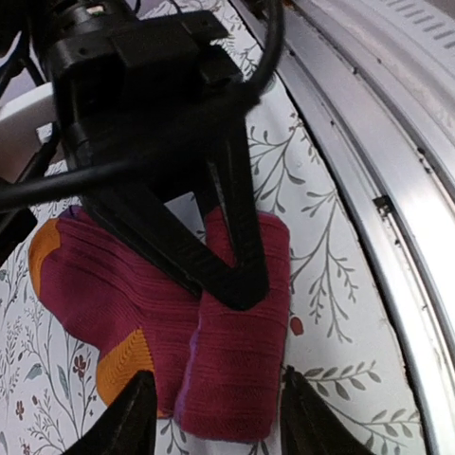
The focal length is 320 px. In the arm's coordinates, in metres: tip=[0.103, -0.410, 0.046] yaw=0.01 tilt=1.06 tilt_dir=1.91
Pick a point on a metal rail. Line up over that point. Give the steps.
Metal rail: pixel (409, 218)
Spot straight below the gripper: (229, 386)
Gap right in the image ~ 0.072 m
Gap up in the image ~ 0.060 m
Image right, in the arm's axes = (cos(yaw), sin(yaw)) = (cos(0.01), sin(0.01)) = (1.000, 0.010)
Image up, in the arm's axes = (-sin(yaw), cos(yaw)) = (-0.010, 1.000)
Move = gap right * image right + gap up * image up = 0.072 * (1.000, 0.010) + 0.060 * (-0.010, 1.000) = (0.071, 0.061) m
Target = tip + move = (0.103, -0.410) + (0.071, 0.061) = (0.174, -0.349) m
Distance to move = sqrt(0.071**2 + 0.061**2) = 0.094 m
Already lined up (within 0.02 m)? 0.094 >= 0.02, so no
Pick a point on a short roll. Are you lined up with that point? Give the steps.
Short roll: pixel (233, 370)
Spot straight below the gripper: (229, 386)
Gap right in the image ~ 0.001 m
Gap up in the image ~ 0.006 m
Image right, in the arm's axes = (cos(yaw), sin(yaw)) = (cos(0.01), sin(0.01)) = (1.000, 0.010)
Image up, in the arm's axes = (-sin(yaw), cos(yaw)) = (-0.010, 1.000)
Move = gap right * image right + gap up * image up = 0.001 * (1.000, 0.010) + 0.006 * (-0.010, 1.000) = (0.001, 0.006) m
Target = tip + move = (0.103, -0.410) + (0.001, 0.006) = (0.104, -0.404) m
Distance to move = sqrt(0.001**2 + 0.006**2) = 0.006 m
Lined up (within 0.02 m)? 0.006 < 0.02, so yes
